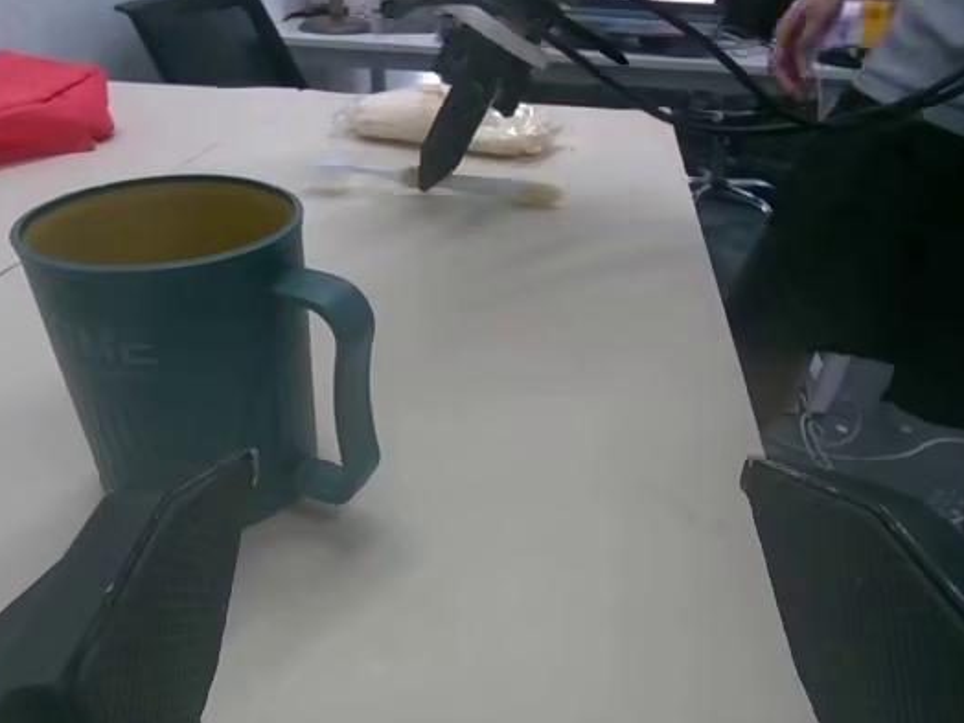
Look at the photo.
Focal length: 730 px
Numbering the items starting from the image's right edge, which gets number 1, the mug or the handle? the handle
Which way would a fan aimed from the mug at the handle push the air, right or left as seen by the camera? right
